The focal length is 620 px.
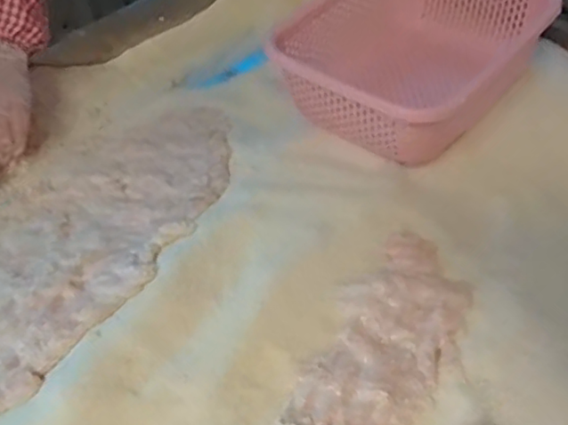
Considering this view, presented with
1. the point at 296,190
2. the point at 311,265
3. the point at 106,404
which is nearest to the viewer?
the point at 106,404

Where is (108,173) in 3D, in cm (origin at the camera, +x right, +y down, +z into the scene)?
(-20.1, -4.2, 74.7)

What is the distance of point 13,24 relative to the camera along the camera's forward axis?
835 millimetres

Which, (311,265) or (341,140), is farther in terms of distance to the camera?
(341,140)

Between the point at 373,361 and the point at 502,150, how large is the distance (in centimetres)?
36.6

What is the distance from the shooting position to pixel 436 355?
1.832 feet

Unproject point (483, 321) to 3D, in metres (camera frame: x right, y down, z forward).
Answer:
(0.195, 0.106, 0.581)

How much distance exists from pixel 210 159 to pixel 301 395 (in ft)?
1.042

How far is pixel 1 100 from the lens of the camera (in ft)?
2.598

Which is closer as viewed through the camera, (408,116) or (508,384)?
(508,384)

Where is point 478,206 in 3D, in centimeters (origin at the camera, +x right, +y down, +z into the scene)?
(23.3, -0.6, 72.4)

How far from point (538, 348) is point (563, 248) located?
154mm

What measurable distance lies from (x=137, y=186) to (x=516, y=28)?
0.530 m

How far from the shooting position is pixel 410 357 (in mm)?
565

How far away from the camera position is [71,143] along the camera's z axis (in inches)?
34.32

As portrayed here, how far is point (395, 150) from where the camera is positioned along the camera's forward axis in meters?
0.689

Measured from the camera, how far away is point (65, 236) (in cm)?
66.8

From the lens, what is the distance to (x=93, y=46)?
0.999 m

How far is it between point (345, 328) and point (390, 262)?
9.3cm

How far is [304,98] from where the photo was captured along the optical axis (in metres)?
0.733

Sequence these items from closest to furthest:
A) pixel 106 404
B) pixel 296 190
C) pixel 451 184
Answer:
1. pixel 106 404
2. pixel 296 190
3. pixel 451 184

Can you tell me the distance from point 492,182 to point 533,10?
0.787ft
